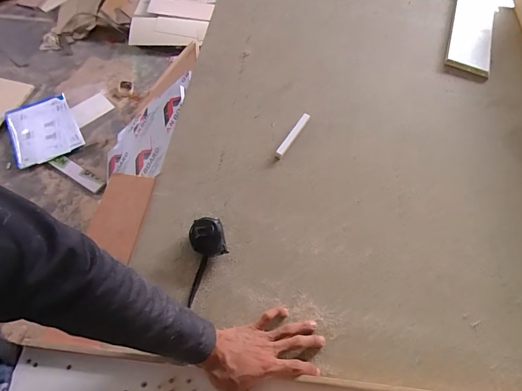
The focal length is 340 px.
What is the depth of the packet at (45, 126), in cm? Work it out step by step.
Opposite edges: (10, 142), (75, 120)
True span ≈ 32.4 cm
Span in the image = sqrt((75 - 10)^2 + (142 - 120)^2) = 69 px
Depth = focal length * true span / span in the image = 340 * 32.4 / 69 = 159.7 cm
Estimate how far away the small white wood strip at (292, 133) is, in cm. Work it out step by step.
Opposite edges: (308, 114), (276, 157)
True span ≈ 11.8 cm
Span in the image = sqrt((308 - 276)^2 + (157 - 114)^2) = 54 px
Depth = focal length * true span / span in the image = 340 * 11.8 / 54 = 74.3 cm
